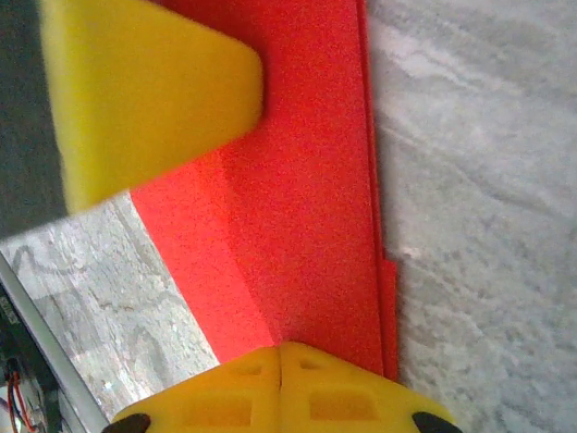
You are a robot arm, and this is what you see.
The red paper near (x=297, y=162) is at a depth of 8 cm.
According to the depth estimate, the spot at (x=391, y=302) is 7 cm from the camera.
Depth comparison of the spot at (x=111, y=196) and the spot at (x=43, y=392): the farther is the spot at (x=43, y=392).
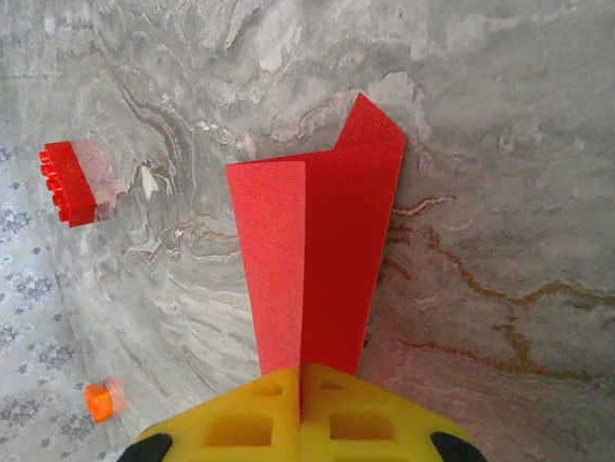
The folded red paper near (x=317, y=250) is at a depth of 10 cm.
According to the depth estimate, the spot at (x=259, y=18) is 12 cm from the camera.
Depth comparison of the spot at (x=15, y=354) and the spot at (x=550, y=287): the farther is the spot at (x=15, y=354).
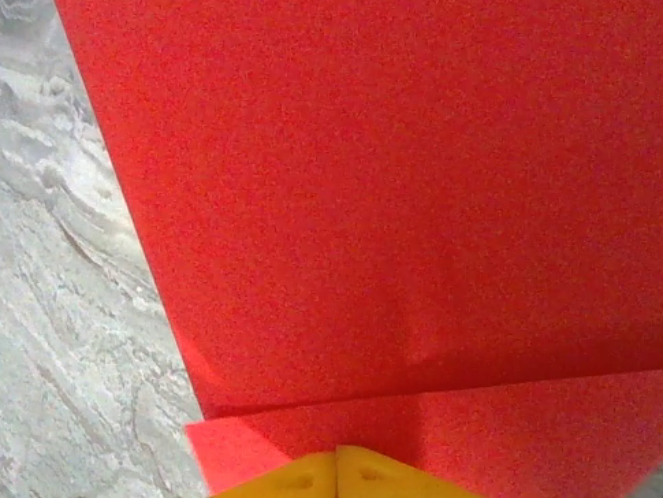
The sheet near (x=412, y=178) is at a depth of 9 cm.
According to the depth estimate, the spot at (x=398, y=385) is 10 cm from the camera.
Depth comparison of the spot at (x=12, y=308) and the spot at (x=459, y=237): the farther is the spot at (x=12, y=308).
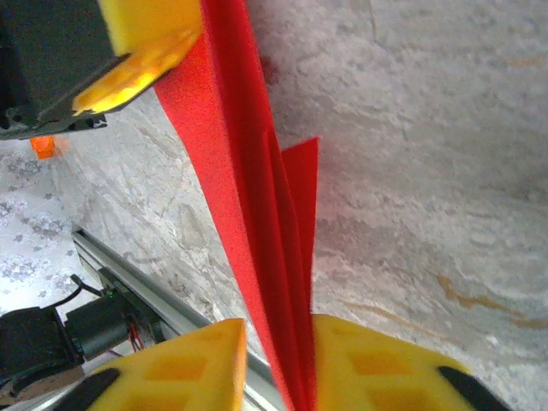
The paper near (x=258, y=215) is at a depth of 10 cm.
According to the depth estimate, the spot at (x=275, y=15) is 10 cm from the camera.
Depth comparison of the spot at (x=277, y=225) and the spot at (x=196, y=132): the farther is the spot at (x=196, y=132).
